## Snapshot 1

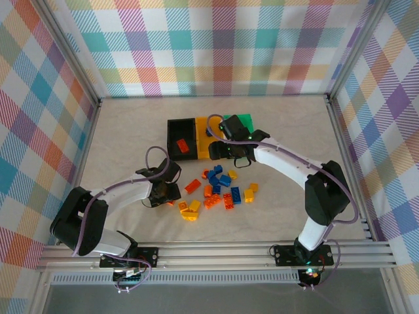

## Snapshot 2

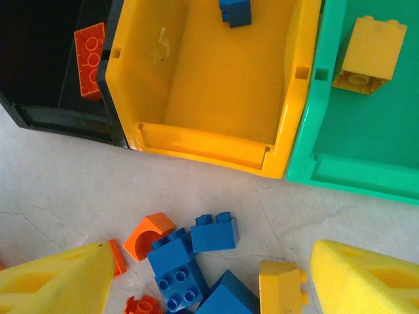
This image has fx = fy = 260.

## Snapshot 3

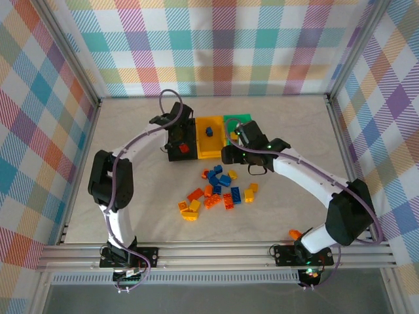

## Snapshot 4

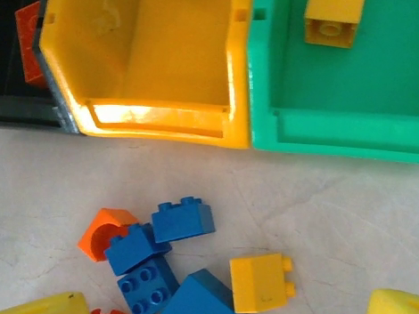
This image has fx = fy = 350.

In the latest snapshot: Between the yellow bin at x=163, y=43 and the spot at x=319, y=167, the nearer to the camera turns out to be the spot at x=319, y=167.
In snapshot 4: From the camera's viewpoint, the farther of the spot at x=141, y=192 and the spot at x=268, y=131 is the spot at x=141, y=192.
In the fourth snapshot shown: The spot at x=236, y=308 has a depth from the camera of 0.199 m.
